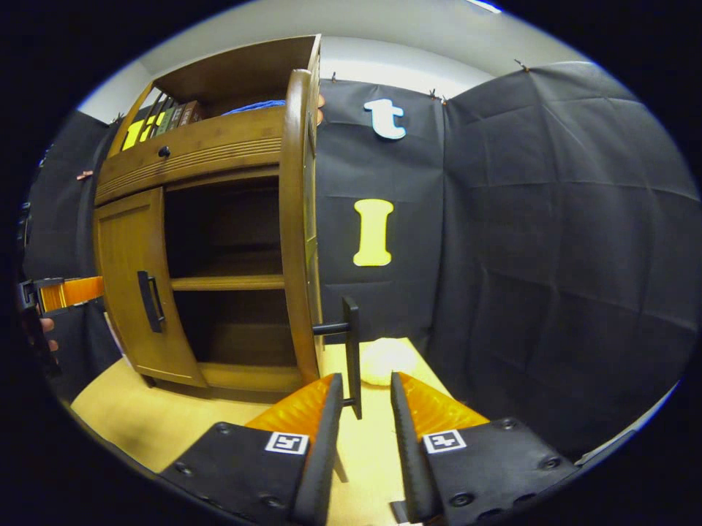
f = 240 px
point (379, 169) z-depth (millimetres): 873
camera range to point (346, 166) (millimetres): 845
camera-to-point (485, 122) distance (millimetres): 723
